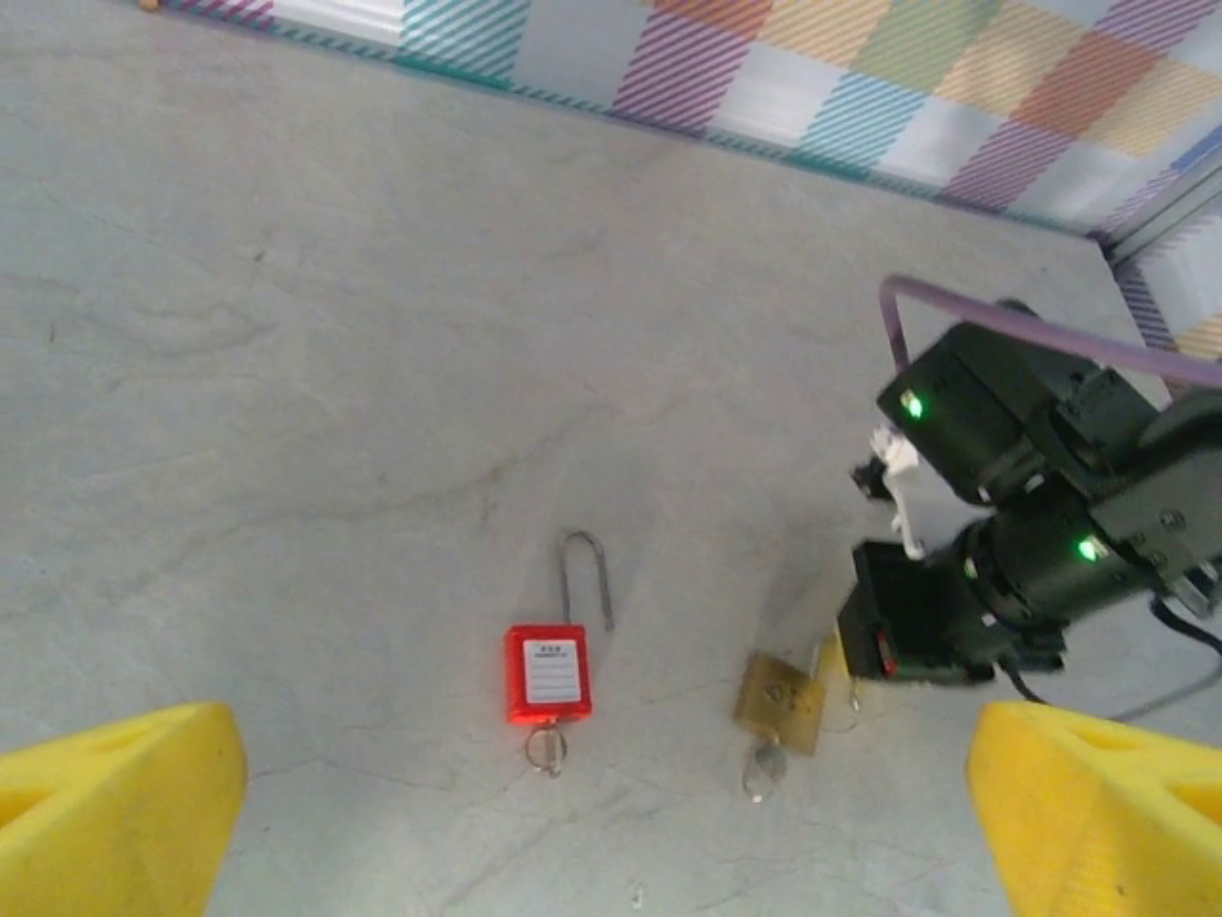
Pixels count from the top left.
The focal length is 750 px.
The breadth of the white rectangular label is about 2.7 cm.
To grasp the brass padlock, the gripper must open about 4.8 cm.
The distance between the camera and the brass padlock comes out to 40.9 cm.
A straight line from the white rectangular label at (554, 673) to the brass padlock at (778, 707) would be 13.1 cm long.
